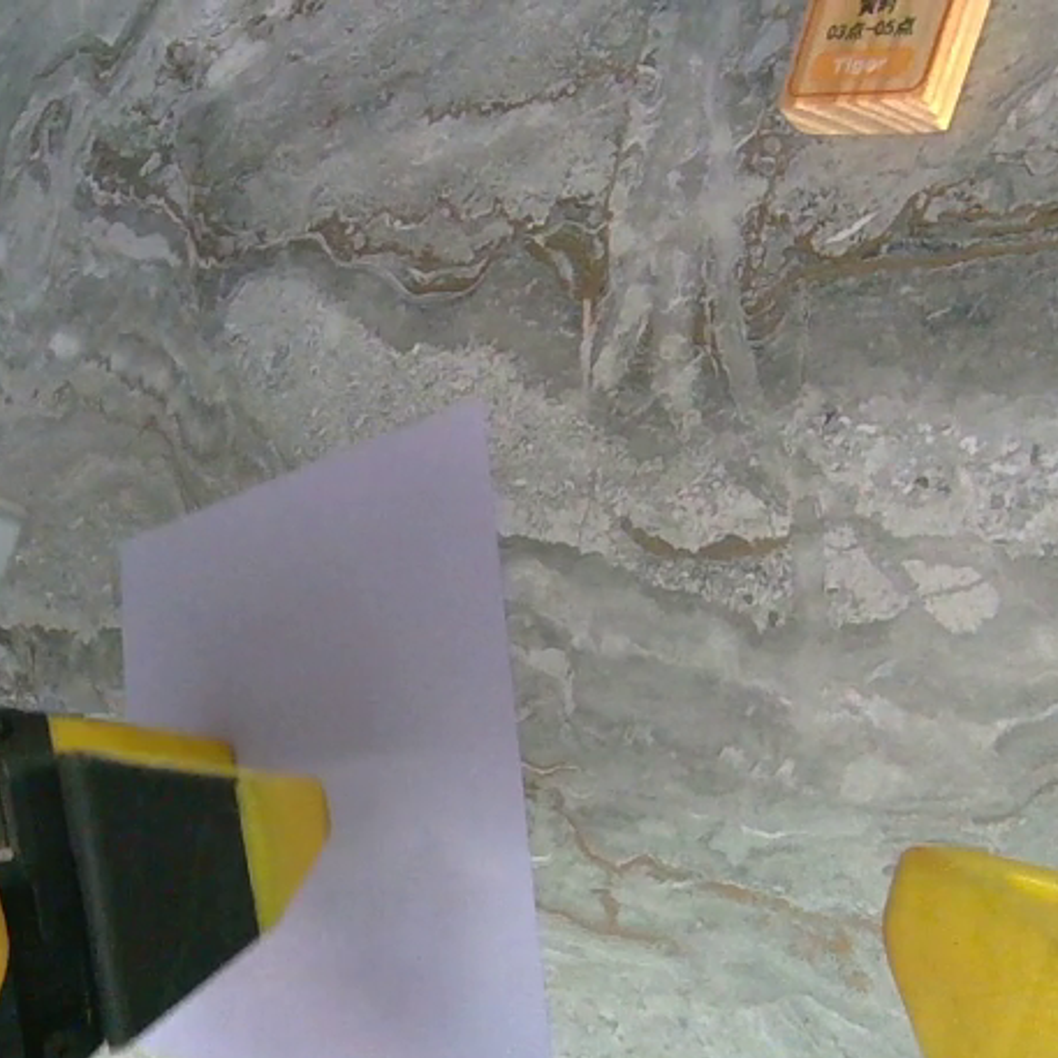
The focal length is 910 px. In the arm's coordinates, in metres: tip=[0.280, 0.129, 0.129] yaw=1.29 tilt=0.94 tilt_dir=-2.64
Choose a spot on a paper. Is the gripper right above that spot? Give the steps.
Paper: pixel (318, 619)
Going straight down, the gripper lands at: (853, 803)
Gap right in the picture ≈ -0.158 m
Gap up in the picture ≈ 0.048 m
Picture right, in the arm's axes = (cos(yaw), sin(yaw)) = (cos(1.29), sin(1.29)) = (0.277, 0.961)
Picture up, in the arm's axes = (-sin(yaw), cos(yaw)) = (-0.961, 0.277)
Move = gap right * picture right + gap up * picture up = -0.158 * (0.277, 0.961) + 0.048 * (-0.961, 0.277) = (-0.090, -0.139) m
Target = tip + move = (0.280, 0.129) + (-0.090, -0.139) = (0.190, -0.010) m
Distance to move = sqrt((-0.090)^2 + (-0.139)^2) = 0.166 m
Lined up (within 0.02 m)? 0.166 >= 0.02, so no
